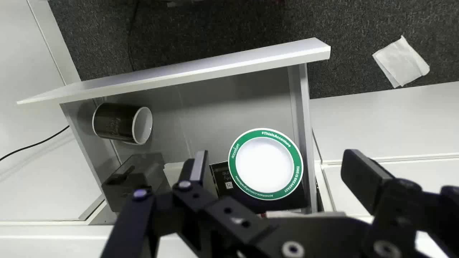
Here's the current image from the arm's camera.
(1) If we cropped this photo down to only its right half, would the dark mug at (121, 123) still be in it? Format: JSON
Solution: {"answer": "no"}
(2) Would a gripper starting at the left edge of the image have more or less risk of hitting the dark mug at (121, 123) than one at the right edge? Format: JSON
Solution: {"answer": "more"}
